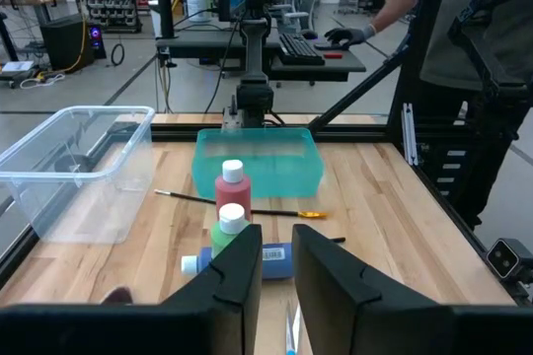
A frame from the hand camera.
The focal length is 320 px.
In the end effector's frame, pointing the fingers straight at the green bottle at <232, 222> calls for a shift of 2.8 cm to the left and 9.9 cm down.
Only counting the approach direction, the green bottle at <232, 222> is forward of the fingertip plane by 20.2 cm.
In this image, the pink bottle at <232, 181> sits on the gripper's left.
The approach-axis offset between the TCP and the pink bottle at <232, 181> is 30.1 cm.
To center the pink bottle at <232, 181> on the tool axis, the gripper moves 3.4 cm to the left and 9.0 cm down.
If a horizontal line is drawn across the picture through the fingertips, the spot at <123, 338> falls below it.
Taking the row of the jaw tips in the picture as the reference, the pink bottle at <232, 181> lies above it.
